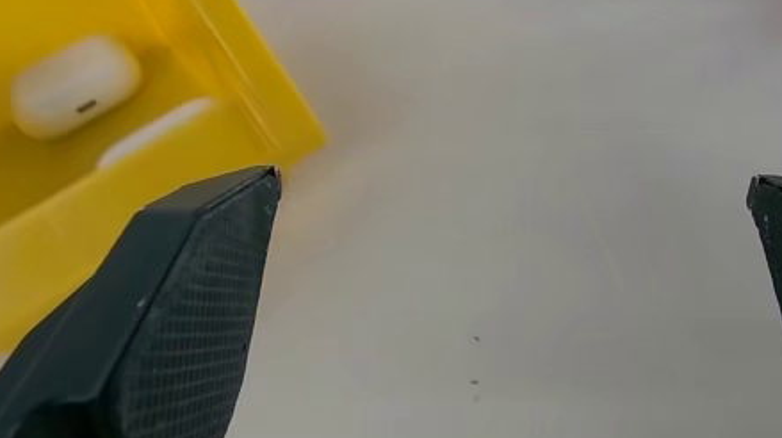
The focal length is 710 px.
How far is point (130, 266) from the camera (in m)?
0.067
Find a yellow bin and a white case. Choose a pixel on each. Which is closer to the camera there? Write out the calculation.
Yellow bin: pixel (234, 63), depth ≈ 22.8 cm
White case: pixel (75, 84), depth ≈ 28.7 cm
Depths: 22.8 < 28.7
Answer: yellow bin
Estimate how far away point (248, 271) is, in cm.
8.7
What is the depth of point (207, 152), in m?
0.226
